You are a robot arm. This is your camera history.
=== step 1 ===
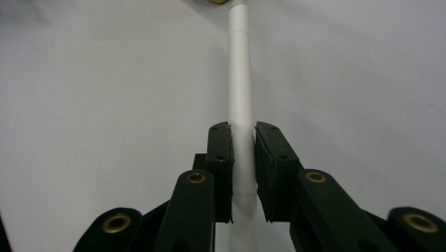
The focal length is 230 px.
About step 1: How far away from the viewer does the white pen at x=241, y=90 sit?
9.6 centimetres
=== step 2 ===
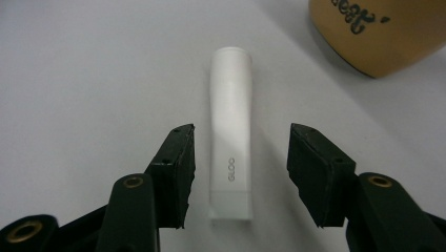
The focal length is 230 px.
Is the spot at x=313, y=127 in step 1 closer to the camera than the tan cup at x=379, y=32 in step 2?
no
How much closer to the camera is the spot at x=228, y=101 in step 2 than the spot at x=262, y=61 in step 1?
5.1 centimetres
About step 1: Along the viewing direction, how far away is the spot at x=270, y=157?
7.6 centimetres
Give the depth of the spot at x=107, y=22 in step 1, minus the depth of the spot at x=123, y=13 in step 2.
5.3 centimetres
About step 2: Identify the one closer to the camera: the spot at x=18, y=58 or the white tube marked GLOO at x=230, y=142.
the white tube marked GLOO at x=230, y=142
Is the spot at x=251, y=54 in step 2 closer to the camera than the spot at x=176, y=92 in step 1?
yes
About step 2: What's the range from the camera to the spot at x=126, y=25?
16.8 centimetres
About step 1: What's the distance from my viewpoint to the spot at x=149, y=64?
19.5 centimetres
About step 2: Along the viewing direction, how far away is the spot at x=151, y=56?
15.6 centimetres
